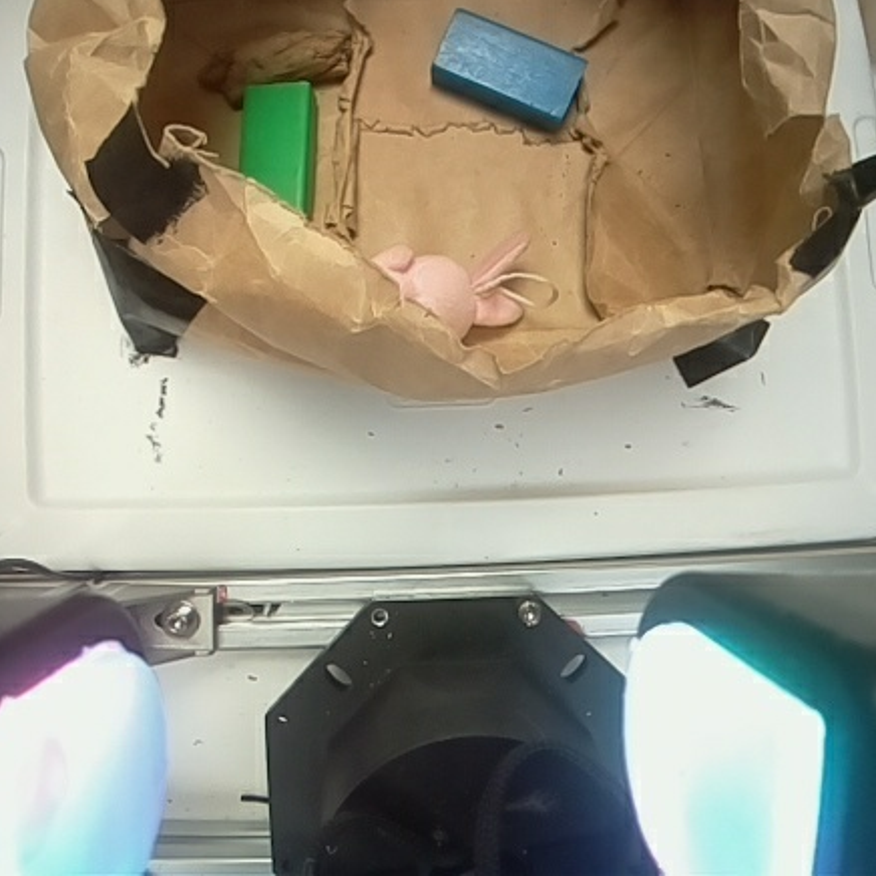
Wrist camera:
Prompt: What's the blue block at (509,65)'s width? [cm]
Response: 3.5 centimetres

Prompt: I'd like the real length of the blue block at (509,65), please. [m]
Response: 0.063 metres

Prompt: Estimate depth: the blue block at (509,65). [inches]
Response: 11.0 inches

